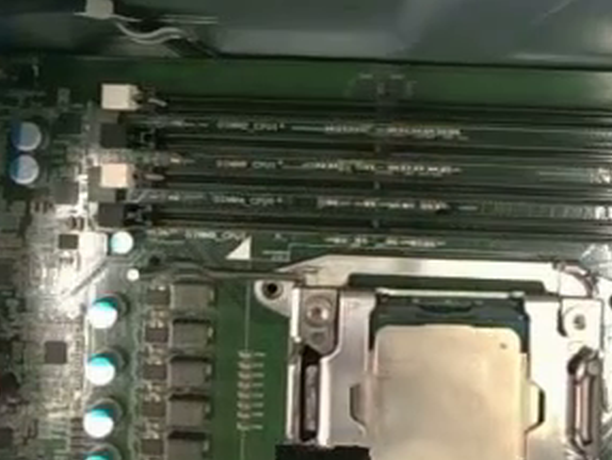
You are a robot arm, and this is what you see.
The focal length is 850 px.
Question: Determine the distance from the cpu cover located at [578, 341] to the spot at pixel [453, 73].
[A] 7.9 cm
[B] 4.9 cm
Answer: A

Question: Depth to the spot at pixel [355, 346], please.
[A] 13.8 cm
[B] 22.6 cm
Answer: B

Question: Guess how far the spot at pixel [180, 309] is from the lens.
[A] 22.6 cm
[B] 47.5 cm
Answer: A

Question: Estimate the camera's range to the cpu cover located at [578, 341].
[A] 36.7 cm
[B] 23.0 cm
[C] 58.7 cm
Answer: B

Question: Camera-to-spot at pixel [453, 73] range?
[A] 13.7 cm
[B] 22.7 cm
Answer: B

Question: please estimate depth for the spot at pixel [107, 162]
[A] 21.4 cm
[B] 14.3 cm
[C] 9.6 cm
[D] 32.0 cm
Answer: A

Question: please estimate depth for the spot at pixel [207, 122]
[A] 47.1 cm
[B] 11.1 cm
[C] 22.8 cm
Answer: C

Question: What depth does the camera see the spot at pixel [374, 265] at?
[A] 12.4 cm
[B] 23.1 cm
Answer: B

